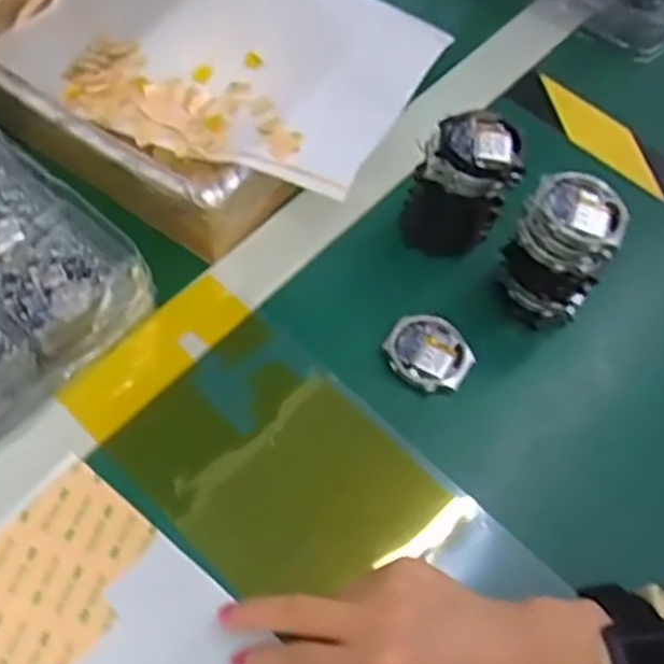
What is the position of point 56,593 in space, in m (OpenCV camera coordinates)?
(-0.141, 0.134, 0.372)

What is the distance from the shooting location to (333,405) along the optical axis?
0.437m

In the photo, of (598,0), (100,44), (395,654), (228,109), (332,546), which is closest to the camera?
(395,654)

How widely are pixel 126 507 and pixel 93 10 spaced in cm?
37.3

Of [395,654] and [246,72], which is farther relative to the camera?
[246,72]

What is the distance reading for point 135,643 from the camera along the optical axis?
36.7 cm

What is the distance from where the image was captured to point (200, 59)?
53.6 cm

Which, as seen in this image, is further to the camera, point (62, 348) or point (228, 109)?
point (228, 109)

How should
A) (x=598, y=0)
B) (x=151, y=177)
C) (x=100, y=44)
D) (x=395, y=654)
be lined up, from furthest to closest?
(x=598, y=0) → (x=100, y=44) → (x=151, y=177) → (x=395, y=654)

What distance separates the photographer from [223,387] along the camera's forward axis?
0.448 m

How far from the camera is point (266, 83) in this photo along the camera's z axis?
0.513m

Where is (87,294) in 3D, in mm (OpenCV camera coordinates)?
(-136, -21, 423)

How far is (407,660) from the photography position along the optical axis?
32.8 centimetres

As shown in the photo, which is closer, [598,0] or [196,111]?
[196,111]

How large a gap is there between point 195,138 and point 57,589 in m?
0.282

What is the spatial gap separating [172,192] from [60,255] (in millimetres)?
74

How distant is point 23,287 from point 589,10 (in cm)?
46.7

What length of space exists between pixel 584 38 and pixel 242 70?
11.15 inches

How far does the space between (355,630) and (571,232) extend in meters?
0.235

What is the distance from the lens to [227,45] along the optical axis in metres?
0.531

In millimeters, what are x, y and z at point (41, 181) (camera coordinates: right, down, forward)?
(-174, -89, 456)

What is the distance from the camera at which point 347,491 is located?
1.389ft

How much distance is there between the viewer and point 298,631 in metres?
0.345
